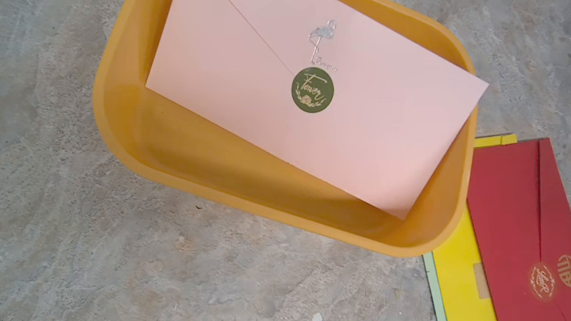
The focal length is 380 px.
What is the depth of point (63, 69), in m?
0.271
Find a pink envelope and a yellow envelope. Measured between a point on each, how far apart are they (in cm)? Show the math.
Pink envelope: at (272, 59), depth ≈ 26.1 cm
Yellow envelope: at (463, 283), depth ≈ 30.3 cm
Gap in the image plane ≈ 22.1 cm
Depth gap = 30.3 − 26.1 = 4.2 cm
Straight-line distance = √(gap in the image plane² + depth gap²) = √(22.1² + 4.2²) = 22.5 cm
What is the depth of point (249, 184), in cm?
28.3
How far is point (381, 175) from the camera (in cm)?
28.1
